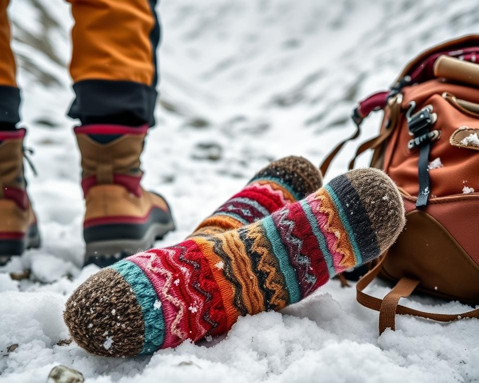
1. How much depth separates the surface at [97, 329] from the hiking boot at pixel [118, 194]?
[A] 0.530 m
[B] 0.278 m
[B] 0.278 m
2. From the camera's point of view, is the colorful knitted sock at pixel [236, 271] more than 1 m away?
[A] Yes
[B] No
[B] No
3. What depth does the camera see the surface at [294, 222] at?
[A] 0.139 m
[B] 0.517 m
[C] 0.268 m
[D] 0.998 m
[B] 0.517 m
